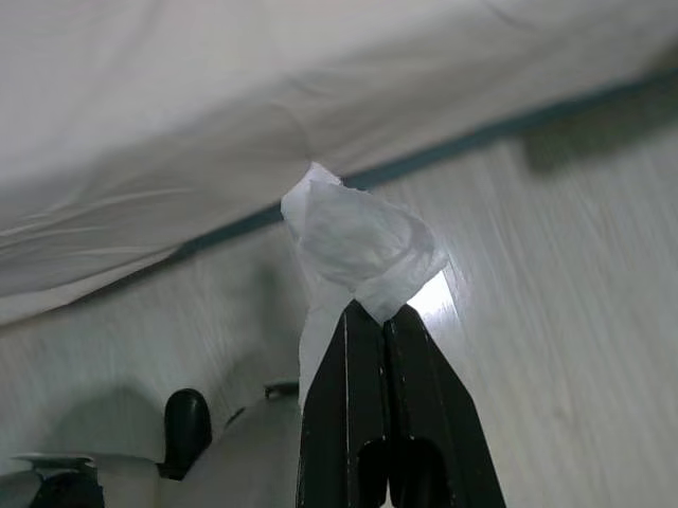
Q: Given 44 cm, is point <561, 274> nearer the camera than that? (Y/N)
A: N
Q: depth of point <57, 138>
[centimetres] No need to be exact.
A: 29 cm
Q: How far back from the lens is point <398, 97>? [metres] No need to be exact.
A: 0.33 m
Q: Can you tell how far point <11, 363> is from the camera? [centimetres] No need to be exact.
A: 68 cm
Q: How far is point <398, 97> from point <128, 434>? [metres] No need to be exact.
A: 0.65 m
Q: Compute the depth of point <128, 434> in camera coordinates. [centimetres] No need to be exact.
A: 67 cm
